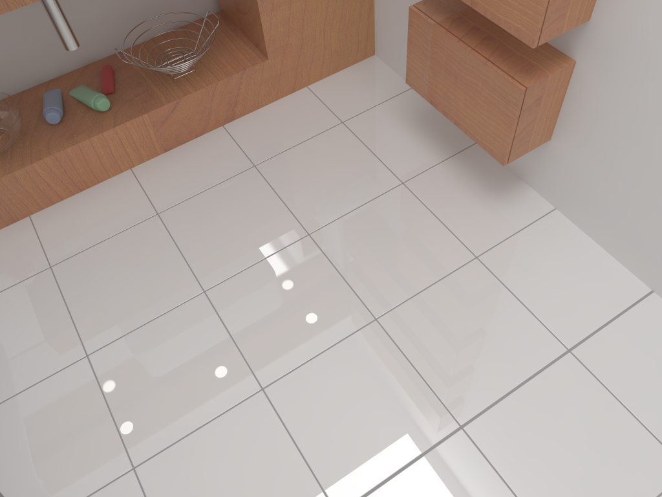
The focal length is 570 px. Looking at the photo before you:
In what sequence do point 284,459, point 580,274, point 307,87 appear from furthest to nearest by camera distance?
1. point 307,87
2. point 580,274
3. point 284,459

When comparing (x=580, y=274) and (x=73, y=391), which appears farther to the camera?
(x=580, y=274)

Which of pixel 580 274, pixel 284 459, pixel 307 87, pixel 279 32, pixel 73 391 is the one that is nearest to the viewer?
pixel 284 459

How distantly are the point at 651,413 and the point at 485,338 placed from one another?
0.39 m

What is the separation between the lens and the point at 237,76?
1.83 m

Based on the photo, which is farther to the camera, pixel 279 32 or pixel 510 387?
pixel 279 32

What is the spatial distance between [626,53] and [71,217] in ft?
5.05

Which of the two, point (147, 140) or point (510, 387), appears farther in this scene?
point (147, 140)

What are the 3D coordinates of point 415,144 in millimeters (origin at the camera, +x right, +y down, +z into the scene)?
(268, -329, 1820)

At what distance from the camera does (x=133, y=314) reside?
1.53 m

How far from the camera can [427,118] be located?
1.88 m

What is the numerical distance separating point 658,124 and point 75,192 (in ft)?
5.26

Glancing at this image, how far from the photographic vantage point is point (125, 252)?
5.41 feet

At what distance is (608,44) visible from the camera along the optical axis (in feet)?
4.01

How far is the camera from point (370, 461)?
1.27 meters

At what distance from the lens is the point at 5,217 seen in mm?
1716

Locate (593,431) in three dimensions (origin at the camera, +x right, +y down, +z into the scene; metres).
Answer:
(0.58, 0.40, 1.27)

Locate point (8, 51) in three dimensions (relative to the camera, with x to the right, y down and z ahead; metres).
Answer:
(-0.98, -0.60, 1.75)

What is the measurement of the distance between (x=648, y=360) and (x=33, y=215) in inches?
68.9

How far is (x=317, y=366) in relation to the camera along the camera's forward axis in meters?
1.40

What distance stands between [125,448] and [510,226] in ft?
3.76

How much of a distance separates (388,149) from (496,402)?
853 millimetres

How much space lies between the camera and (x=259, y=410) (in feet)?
4.43
